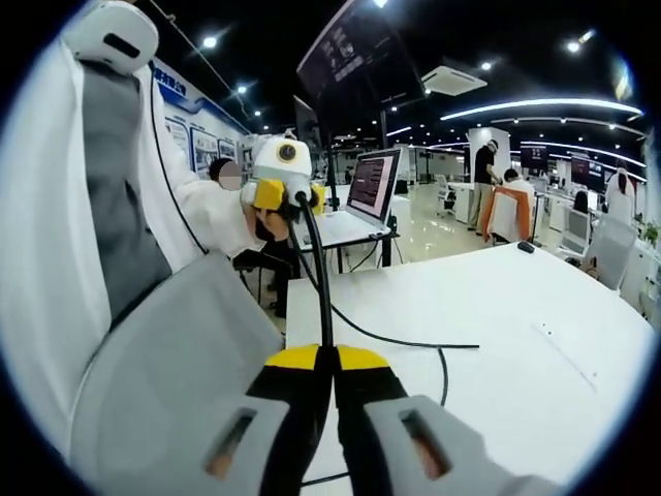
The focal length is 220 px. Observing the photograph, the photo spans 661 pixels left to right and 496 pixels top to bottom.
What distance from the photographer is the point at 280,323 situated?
63.38 inches

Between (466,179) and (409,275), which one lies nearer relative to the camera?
(409,275)

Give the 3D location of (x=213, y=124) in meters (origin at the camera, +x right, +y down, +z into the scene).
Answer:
(-1.848, -1.967, 2.676)

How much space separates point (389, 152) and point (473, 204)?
135.12 inches

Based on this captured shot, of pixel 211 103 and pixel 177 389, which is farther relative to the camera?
pixel 211 103

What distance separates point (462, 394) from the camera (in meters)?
0.252

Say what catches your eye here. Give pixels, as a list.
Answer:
- cable (322,280)

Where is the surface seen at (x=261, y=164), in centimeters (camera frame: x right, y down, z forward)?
(-8.3, -10.3, 24.3)

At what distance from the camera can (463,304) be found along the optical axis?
0.478 m

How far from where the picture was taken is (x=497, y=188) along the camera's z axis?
2.032 m

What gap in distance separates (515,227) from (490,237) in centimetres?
51.1

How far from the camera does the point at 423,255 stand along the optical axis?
258.7cm

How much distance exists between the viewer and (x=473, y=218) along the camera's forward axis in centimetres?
319.4

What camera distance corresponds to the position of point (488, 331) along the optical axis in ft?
1.213

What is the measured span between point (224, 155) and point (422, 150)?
15.003 ft

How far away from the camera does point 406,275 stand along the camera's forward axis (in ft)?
2.160

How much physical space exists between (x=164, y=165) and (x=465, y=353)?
64.8 cm

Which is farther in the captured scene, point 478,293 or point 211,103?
point 211,103
